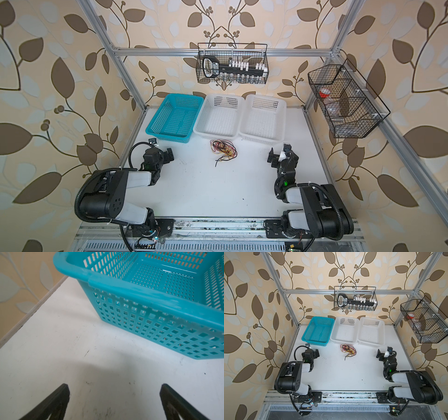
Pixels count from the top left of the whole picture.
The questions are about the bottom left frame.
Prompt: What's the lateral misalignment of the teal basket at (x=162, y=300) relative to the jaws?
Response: 3.7 cm right or so.

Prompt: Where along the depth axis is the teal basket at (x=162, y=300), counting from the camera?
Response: Approximately 7.0 cm.

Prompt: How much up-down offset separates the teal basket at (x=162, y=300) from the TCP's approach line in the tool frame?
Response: That's 7.9 cm up, gripper frame.

